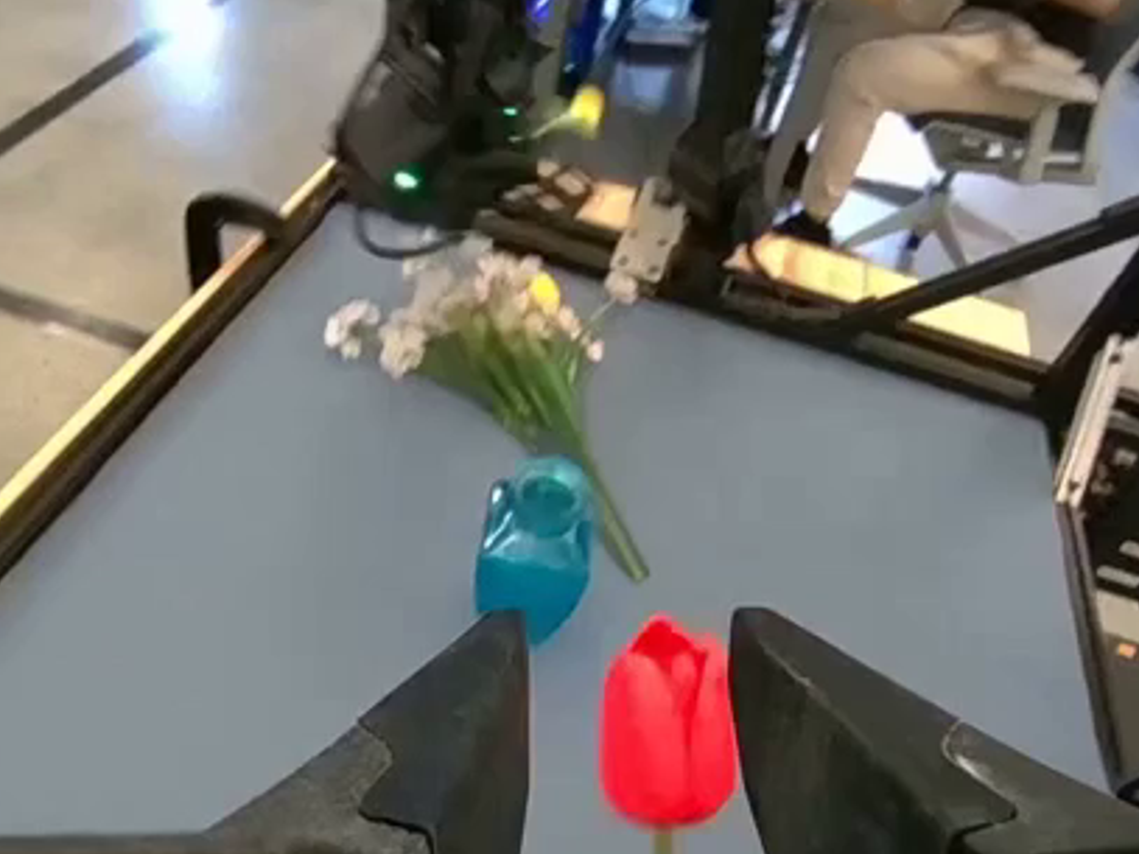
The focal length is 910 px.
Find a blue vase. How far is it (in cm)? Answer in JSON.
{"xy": [538, 547], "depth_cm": 53.2}
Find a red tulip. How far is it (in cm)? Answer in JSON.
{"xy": [667, 723], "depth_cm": 20.1}
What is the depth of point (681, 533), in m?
0.688
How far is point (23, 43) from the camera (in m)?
2.494
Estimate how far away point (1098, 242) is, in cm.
74.2
